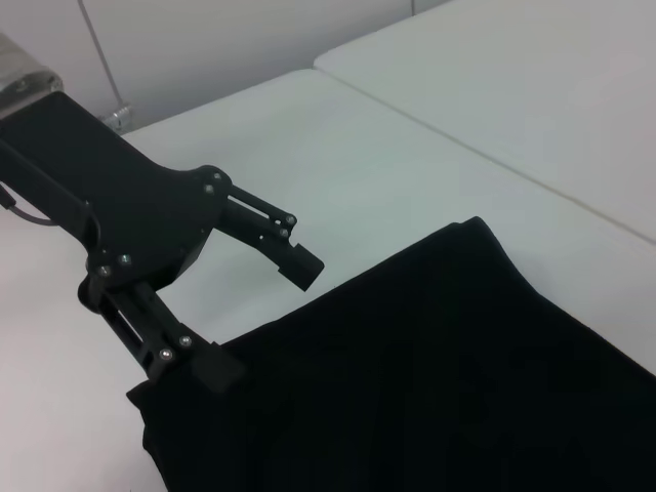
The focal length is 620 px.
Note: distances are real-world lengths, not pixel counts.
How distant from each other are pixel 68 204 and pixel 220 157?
0.348 m

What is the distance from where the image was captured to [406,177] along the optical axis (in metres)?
0.519

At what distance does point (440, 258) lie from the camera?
43.0cm

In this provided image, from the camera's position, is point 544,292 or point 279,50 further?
point 279,50

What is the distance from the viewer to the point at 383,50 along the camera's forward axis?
29.28 inches

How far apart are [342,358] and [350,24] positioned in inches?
22.06

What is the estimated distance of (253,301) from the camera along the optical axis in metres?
0.429

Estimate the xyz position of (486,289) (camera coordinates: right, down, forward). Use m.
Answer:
(0.098, 0.027, 0.400)

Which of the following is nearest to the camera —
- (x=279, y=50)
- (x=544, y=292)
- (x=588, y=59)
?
(x=544, y=292)

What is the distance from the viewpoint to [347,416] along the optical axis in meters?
0.341

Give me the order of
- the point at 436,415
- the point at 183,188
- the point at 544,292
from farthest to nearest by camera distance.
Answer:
the point at 544,292, the point at 436,415, the point at 183,188

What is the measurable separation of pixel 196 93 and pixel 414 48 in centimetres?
26.9

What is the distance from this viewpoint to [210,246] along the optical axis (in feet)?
1.606

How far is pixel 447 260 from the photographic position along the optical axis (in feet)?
1.405

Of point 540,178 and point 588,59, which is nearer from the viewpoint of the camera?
point 540,178

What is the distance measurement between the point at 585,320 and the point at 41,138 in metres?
0.304

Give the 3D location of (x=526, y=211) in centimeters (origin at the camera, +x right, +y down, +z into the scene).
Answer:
(14.1, -2.7, 45.7)

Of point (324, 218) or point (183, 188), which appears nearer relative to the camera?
point (183, 188)

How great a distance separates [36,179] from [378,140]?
1.191ft

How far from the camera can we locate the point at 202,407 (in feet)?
1.180

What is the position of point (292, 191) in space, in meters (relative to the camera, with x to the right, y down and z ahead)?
(-0.036, -0.049, 0.535)

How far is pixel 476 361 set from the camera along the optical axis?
1.174ft

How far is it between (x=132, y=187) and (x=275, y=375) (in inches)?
5.93
